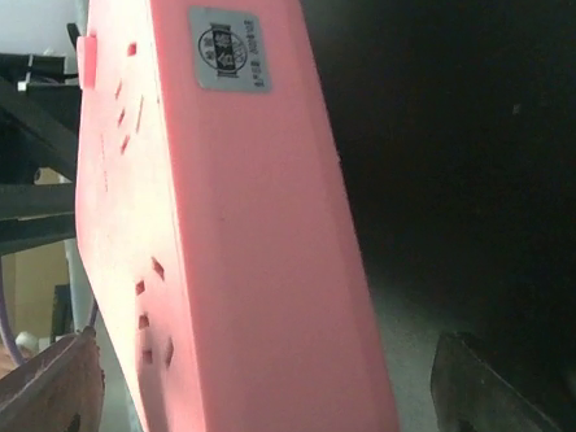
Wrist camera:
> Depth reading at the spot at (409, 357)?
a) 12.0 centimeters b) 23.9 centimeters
a
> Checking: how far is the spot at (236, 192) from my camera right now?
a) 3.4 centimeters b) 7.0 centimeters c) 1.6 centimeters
b
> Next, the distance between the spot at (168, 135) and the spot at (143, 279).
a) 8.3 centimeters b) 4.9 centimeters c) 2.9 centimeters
c
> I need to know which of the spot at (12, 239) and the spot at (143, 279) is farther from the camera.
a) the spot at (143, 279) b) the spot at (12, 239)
b
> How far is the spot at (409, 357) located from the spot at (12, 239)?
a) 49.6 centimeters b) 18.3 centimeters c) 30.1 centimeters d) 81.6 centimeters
b
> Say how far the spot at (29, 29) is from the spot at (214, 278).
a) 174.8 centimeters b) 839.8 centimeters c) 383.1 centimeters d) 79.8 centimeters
d
